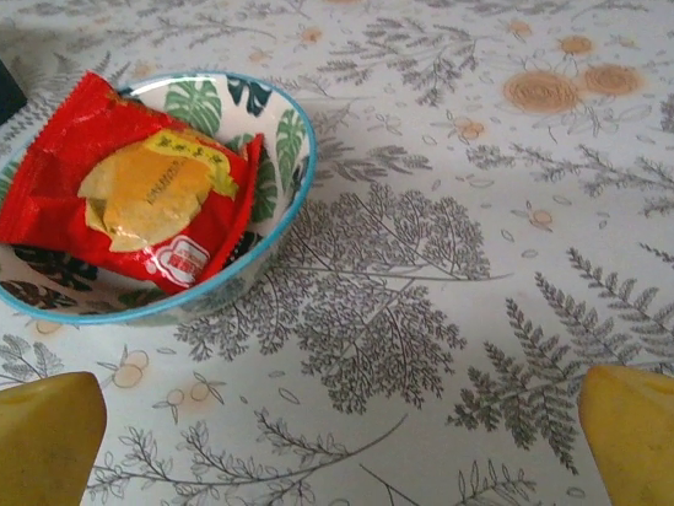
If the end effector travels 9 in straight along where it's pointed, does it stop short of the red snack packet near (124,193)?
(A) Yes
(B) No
B
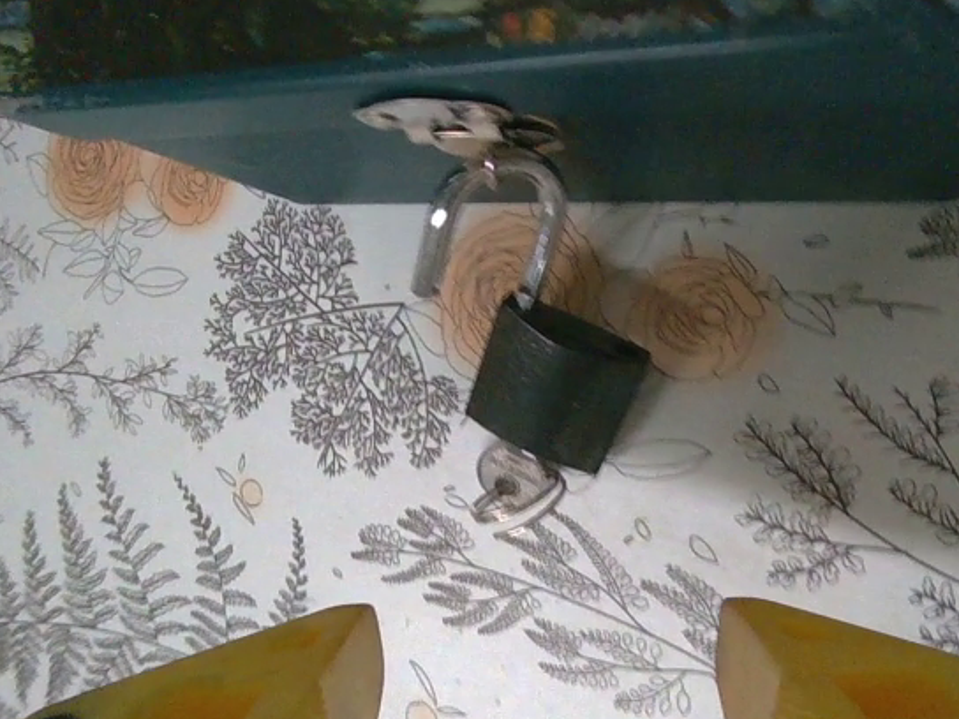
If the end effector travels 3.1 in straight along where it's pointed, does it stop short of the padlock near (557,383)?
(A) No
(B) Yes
A
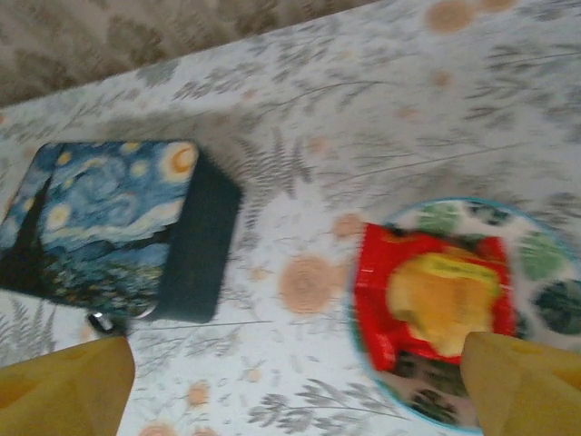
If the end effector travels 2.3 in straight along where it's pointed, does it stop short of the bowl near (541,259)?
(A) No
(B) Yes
B
